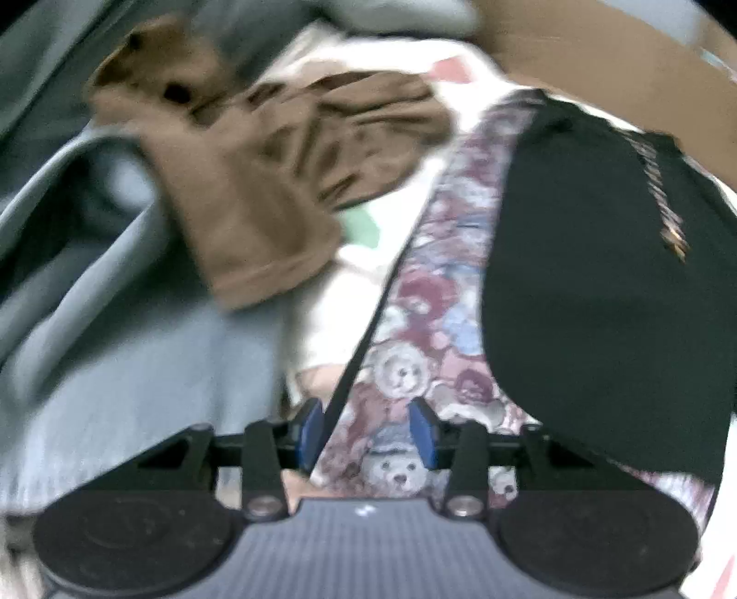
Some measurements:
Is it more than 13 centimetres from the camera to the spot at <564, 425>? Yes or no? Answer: yes
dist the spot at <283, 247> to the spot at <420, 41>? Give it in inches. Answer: Best guess: 16 inches.
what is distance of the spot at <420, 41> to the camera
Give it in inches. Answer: Close to 14 inches.
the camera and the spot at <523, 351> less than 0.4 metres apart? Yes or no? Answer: yes
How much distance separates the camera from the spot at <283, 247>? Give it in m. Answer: Somewhere near 0.20 metres.
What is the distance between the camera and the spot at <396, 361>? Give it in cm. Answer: It's roughly 20 centimetres from the lens.
